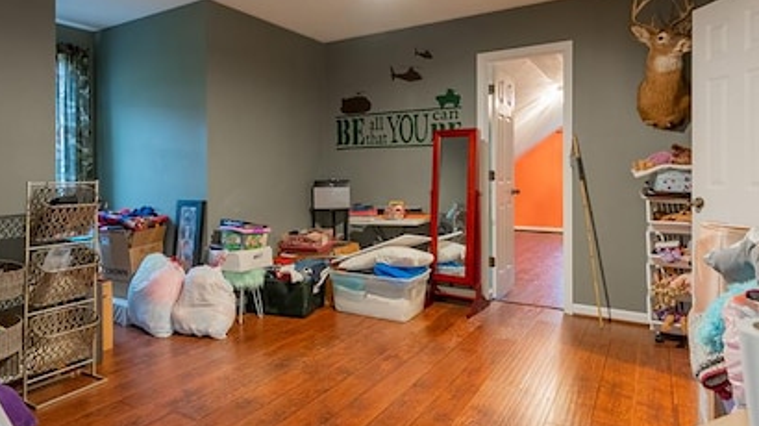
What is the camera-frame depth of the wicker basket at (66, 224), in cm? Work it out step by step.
Edge pixels: (27, 226), (97, 219)
Real size parallel to the image plane ≈ 37.4 cm
Size in pixels = sqrt((97 - 27)^2 + (226 - 219)^2) = 70 px
Focal length ≈ 480 px
Distance = focal length * real size / size in pixels = 480 * 37.4 / 70 = 256.5 cm
